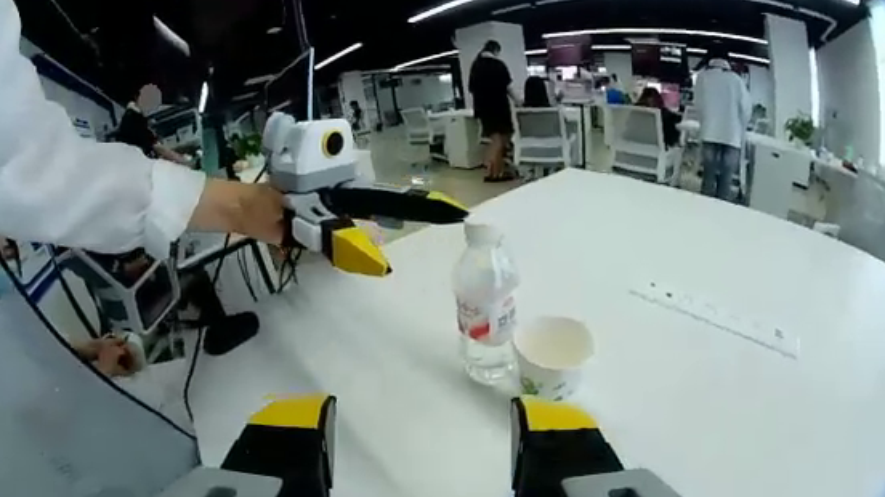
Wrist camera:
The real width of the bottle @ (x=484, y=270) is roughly 5.1 cm.
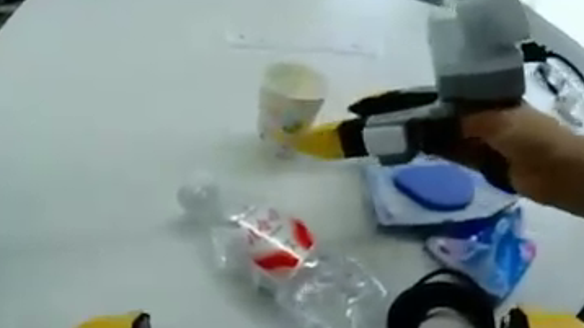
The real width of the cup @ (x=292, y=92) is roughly 5.7 cm.
